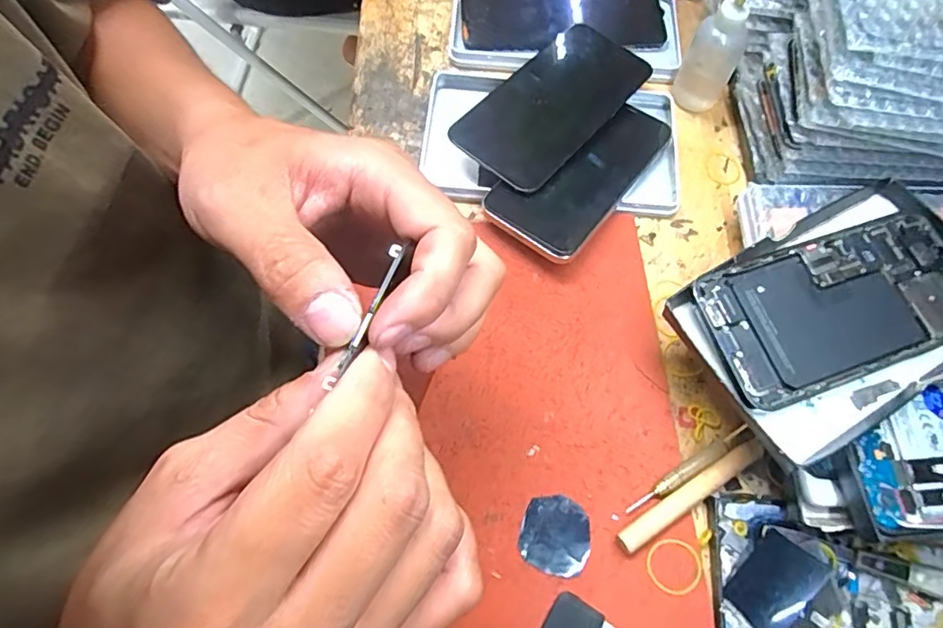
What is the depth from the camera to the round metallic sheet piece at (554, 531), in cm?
30.3
